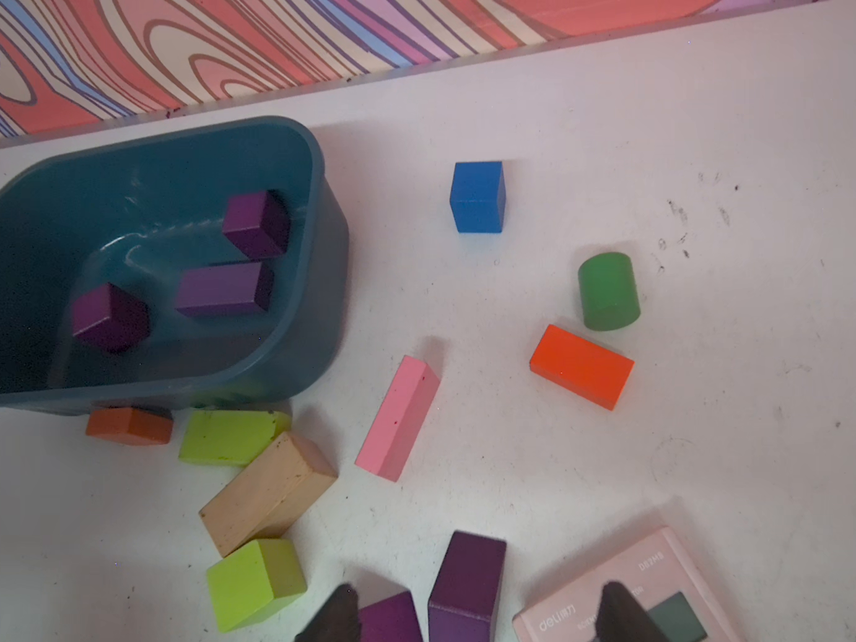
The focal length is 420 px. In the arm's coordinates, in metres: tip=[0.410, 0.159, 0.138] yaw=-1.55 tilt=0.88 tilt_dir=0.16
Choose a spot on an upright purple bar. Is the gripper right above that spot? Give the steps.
Upright purple bar: at (467, 604)
Where the gripper would land: (518, 583)
Gap right in the picture ≈ -0.021 m
Gap up in the picture ≈ -0.008 m
Picture right, in the arm's axes = (cos(yaw), sin(yaw)) = (cos(-1.55), sin(-1.55)) = (0.021, -1.000)
Picture up, in the arm's axes = (-sin(yaw), cos(yaw)) = (1.000, 0.021)
Move = gap right × picture right + gap up × picture up = -0.021 × (0.021, -1.000) + (-0.008) × (1.000, 0.021) = (-0.008, 0.021) m
New position = tip + move = (0.410, 0.159) + (-0.008, 0.021) = (0.402, 0.180) m
Distance to move = √((-0.008)² + 0.021²) = 0.022 m
Lined up (within 0.02 m)? 0.022 ≥ 0.02, so no
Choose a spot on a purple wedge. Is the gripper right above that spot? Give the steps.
Purple wedge: at (386, 633)
Where the gripper would land: (518, 583)
Gap right in the picture ≈ -0.062 m
Gap up in the picture ≈ -0.021 m
Picture right, in the arm's axes = (cos(yaw), sin(yaw)) = (cos(-1.55), sin(-1.55)) = (0.021, -1.000)
Picture up, in the arm's axes = (-sin(yaw), cos(yaw)) = (1.000, 0.021)
Move = gap right × picture right + gap up × picture up = -0.062 × (0.021, -1.000) + (-0.021) × (1.000, 0.021) = (-0.022, 0.062) m
New position = tip + move = (0.410, 0.159) + (-0.022, 0.062) = (0.388, 0.221) m
Distance to move = √((-0.022)² + 0.062²) = 0.066 m
Lined up (within 0.02 m)? 0.066 ≥ 0.02, so no
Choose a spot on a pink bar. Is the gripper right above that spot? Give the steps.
Pink bar: at (399, 418)
Where the gripper would land: (518, 583)
Gap right in the picture ≈ -0.058 m
Gap up in the picture ≈ 0.073 m
Picture right, in the arm's axes = (cos(yaw), sin(yaw)) = (cos(-1.55), sin(-1.55)) = (0.021, -1.000)
Picture up, in the arm's axes = (-sin(yaw), cos(yaw)) = (1.000, 0.021)
Move = gap right × picture right + gap up × picture up = -0.058 × (0.021, -1.000) + 0.073 × (1.000, 0.021) = (0.072, 0.060) m
New position = tip + move = (0.410, 0.159) + (0.072, 0.060) = (0.482, 0.219) m
Distance to move = √(0.072² + 0.060²) = 0.094 m
Lined up (within 0.02 m)? 0.094 ≥ 0.02, so no
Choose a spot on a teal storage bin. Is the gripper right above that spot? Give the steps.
Teal storage bin: at (326, 276)
Where the gripper would land: (518, 583)
Gap right in the picture ≈ -0.105 m
Gap up in the picture ≈ 0.152 m
Picture right, in the arm's axes = (cos(yaw), sin(yaw)) = (cos(-1.55), sin(-1.55)) = (0.021, -1.000)
Picture up, in the arm's axes = (-sin(yaw), cos(yaw)) = (1.000, 0.021)
Move = gap right × picture right + gap up × picture up = -0.105 × (0.021, -1.000) + 0.152 × (1.000, 0.021) = (0.150, 0.108) m
New position = tip + move = (0.410, 0.159) + (0.150, 0.108) = (0.560, 0.267) m
Distance to move = √(0.150² + 0.108²) = 0.185 m
Lined up (within 0.02 m)? 0.185 ≥ 0.02, so no
